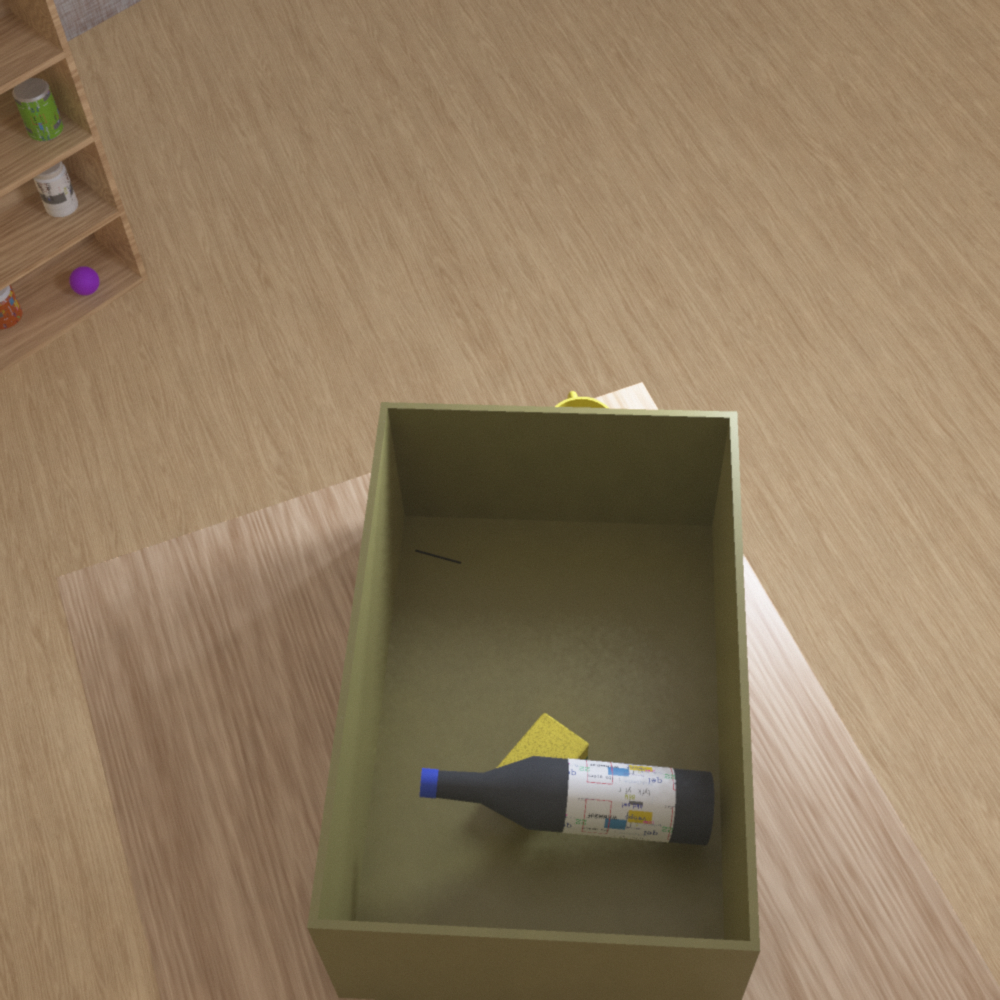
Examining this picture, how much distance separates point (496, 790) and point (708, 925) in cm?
26.2

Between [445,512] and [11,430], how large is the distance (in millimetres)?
1658

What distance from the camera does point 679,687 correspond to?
1.62m

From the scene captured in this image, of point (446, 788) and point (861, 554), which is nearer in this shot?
point (446, 788)

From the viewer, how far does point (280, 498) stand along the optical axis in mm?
2949

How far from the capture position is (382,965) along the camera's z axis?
1.34m

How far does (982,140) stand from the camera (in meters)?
3.50

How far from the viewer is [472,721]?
1.61m

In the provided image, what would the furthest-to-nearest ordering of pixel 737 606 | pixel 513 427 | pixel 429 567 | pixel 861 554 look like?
pixel 861 554 → pixel 429 567 → pixel 513 427 → pixel 737 606

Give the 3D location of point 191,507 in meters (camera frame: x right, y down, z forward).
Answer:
(-0.642, 0.016, 2.943)

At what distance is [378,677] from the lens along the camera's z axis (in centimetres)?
159.1

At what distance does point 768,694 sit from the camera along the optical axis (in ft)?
5.31

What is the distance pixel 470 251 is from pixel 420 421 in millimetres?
1798

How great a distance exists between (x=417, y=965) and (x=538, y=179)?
2473 mm

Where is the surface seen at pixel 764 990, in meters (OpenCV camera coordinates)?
(0.267, 0.496, 1.429)

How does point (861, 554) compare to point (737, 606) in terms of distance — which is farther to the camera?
point (861, 554)

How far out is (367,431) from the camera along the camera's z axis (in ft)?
9.98
